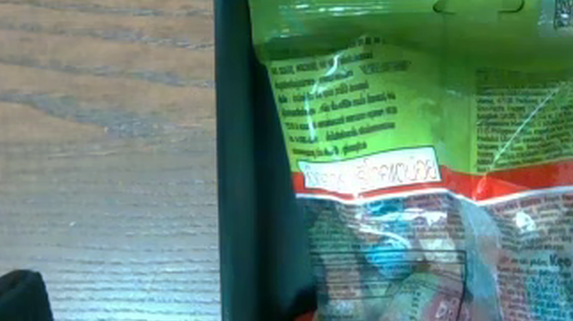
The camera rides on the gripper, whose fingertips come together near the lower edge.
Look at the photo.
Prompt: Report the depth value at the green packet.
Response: Approx. 17.7 centimeters

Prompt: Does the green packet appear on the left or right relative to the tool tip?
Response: Right

